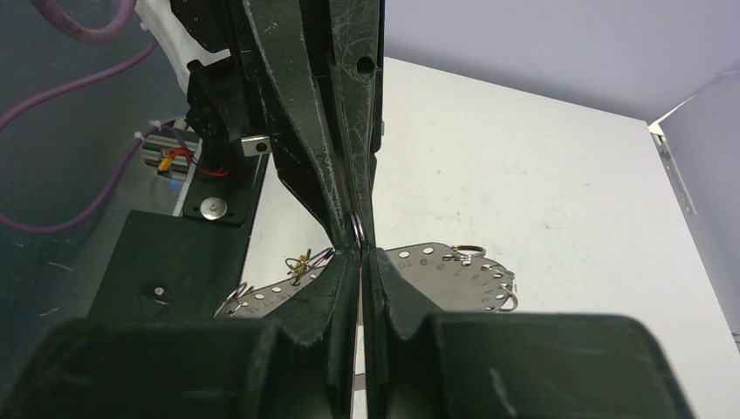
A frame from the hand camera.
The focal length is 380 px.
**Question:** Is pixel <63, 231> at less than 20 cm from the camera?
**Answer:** No.

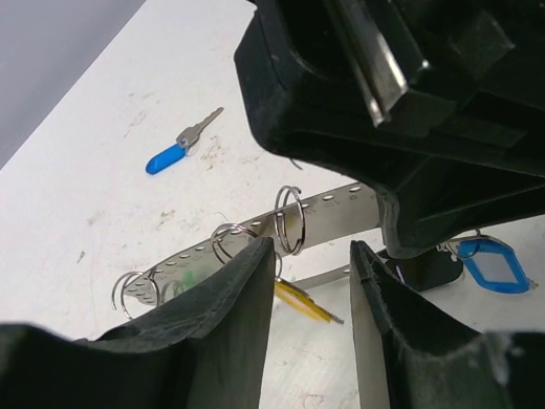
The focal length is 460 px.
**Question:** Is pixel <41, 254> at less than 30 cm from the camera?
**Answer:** No.

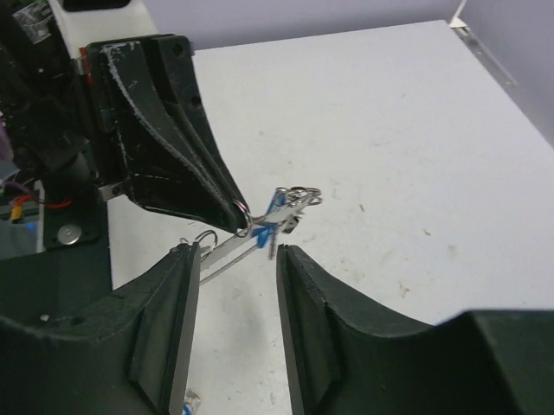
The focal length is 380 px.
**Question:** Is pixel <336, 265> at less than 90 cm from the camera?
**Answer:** Yes.

